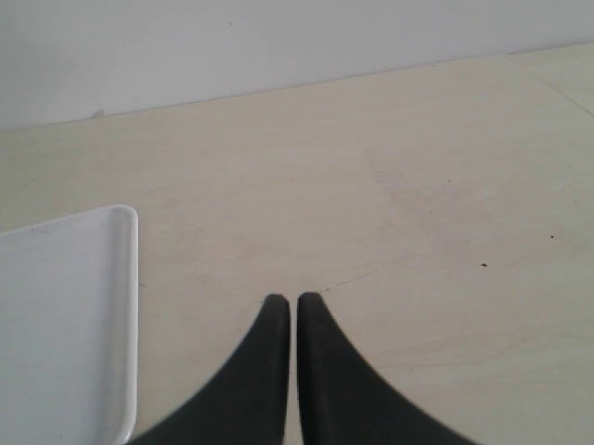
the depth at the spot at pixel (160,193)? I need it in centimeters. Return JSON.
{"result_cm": 49.3}
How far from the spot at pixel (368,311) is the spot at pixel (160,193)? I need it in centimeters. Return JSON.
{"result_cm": 27.1}
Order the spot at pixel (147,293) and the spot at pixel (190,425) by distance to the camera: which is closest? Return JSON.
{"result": "spot at pixel (190,425)"}
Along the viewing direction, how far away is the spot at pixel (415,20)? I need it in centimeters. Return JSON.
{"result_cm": 64.1}
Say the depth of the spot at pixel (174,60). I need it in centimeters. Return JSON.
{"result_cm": 63.3}
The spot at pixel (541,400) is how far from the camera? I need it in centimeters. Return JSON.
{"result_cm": 26.6}
